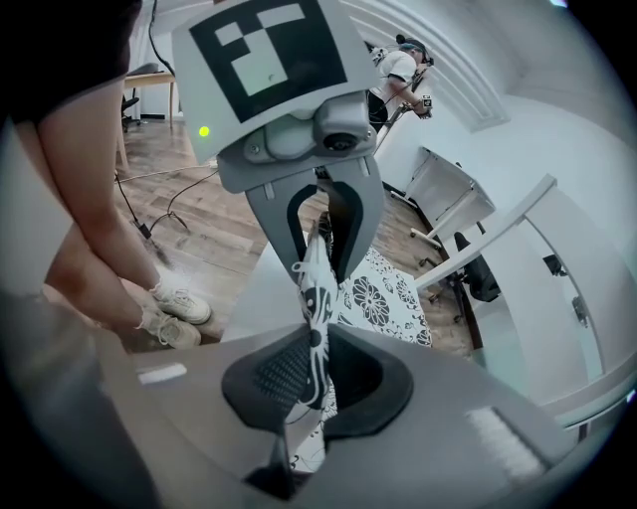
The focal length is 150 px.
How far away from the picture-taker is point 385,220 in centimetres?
157.2

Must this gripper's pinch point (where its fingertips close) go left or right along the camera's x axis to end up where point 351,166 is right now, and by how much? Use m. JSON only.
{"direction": "right", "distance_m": 0.031}

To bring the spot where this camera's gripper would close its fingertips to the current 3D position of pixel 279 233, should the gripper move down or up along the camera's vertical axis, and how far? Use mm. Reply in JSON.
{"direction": "up", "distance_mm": 68}

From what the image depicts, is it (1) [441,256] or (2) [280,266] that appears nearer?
(2) [280,266]

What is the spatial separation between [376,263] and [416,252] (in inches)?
55.26

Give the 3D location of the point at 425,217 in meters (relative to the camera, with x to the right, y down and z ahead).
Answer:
(1.624, -0.539, 2.037)

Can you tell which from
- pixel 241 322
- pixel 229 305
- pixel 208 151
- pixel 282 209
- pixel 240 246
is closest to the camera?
pixel 208 151

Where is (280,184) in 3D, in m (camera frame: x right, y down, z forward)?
(-0.031, -0.051, 0.106)

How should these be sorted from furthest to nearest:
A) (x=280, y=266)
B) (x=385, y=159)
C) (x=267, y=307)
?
1. (x=385, y=159)
2. (x=280, y=266)
3. (x=267, y=307)

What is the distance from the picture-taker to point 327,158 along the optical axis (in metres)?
0.10

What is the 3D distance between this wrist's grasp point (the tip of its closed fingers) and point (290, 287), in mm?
127

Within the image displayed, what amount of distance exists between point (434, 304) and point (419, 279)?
1026 mm

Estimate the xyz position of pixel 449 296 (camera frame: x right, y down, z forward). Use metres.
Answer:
(1.273, 0.452, 1.190)

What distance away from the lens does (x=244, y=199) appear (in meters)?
0.92

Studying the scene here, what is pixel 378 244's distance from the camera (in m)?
1.24

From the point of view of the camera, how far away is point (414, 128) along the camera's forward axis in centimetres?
151.7

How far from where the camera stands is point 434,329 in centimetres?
88.6

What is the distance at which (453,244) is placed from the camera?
1.53m

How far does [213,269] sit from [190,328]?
10.95 inches

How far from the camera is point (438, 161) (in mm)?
1606

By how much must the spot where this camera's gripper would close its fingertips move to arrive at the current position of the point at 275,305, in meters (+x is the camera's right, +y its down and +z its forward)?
(-0.058, 0.023, 0.092)

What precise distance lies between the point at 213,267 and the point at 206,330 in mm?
281

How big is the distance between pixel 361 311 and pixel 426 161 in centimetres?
258.4

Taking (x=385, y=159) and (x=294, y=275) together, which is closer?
(x=294, y=275)

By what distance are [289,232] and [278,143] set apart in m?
0.07

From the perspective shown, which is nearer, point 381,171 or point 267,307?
point 267,307

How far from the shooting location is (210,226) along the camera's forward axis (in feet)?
2.33
